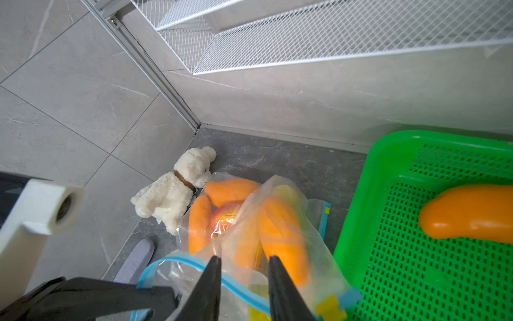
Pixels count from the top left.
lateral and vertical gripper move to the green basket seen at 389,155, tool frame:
10.0 inches to the right, then 1.9 inches down
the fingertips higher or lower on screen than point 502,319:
higher
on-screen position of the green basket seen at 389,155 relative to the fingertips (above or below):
above
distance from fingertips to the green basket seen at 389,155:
13.7 inches
